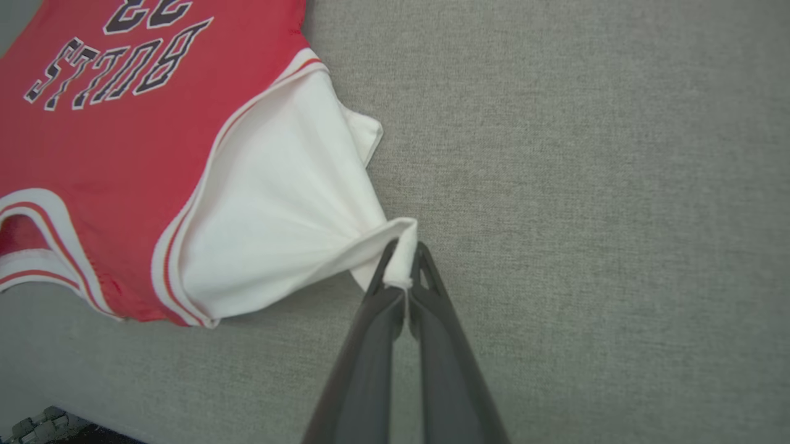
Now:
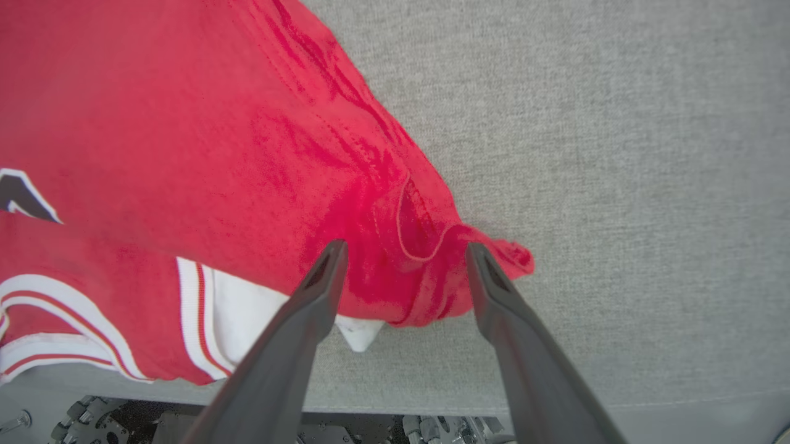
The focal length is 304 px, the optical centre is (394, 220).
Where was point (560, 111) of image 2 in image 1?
[606, 224]
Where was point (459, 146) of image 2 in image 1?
[511, 237]
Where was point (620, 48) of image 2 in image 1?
[661, 181]
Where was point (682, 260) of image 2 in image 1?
[723, 389]
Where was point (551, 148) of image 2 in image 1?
[596, 255]
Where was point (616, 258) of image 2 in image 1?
[656, 375]
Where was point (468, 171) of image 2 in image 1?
[517, 260]
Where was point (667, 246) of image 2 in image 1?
[707, 372]
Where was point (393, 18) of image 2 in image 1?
[467, 125]
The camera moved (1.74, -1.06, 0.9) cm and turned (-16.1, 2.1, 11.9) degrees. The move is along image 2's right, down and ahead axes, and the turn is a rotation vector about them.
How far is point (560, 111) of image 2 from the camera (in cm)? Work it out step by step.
In image 1: (606, 224)
Lens distortion: small
Corrected for the turn = (606, 224) rotated by (16.1, -2.1, -11.9) degrees = (588, 93)
Shift in x = 588 - 560 = 28 px
Pixels from centre = 588 - 394 = 194 px
Depth = (focal length × move right - pixels from centre × move ahead) / shift = (304 × 1.74 - 194 × 0.9) / 28 = (528.96 - 174.6) / 28 = 354.36 / 28 = 12.7 cm
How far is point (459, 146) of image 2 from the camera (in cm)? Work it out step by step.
In image 1: (511, 237)
Lens distortion: small
Corrected for the turn = (511, 237) rotated by (16.1, -2.1, -11.9) degrees = (494, 127)
Shift in x = 494 - 459 = 35 px
Pixels from centre = 494 - 394 = 100 px
Depth = (focal length × move right - pixels from centre × move ahead) / shift = (304 × 1.74 - 100 × 0.9) / 35 = (528.96 - 90) / 35 = 438.96 / 35 = 12.5 cm
